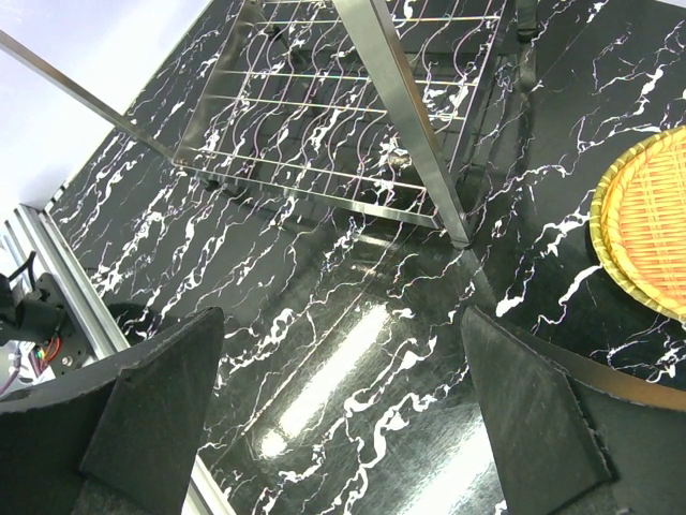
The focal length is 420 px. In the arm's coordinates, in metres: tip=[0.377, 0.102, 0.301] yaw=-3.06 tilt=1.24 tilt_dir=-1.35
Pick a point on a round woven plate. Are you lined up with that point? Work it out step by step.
Round woven plate: at (598, 224)
Spot straight below the gripper: (458, 377)
Offset right in the image ≈ 0.137 m
Offset up in the image ≈ 0.122 m
Image right, in the arm's axes = (cos(yaw), sin(yaw)) = (cos(-3.06), sin(-3.06)) = (-0.997, -0.082)
Image up, in the arm's axes = (-sin(yaw), cos(yaw)) = (0.082, -0.997)
Move = offset right × image right + offset up × image up = 0.137 × (-0.997, -0.082) + 0.122 × (0.082, -0.997) = (-0.127, -0.133) m
Target = tip + move = (0.377, 0.102) + (-0.127, -0.133) = (0.250, -0.031) m
Length of the move = √((-0.127)² + (-0.133)²) = 0.184 m
Lined up (within 0.02 m)? 0.184 ≥ 0.02, so no
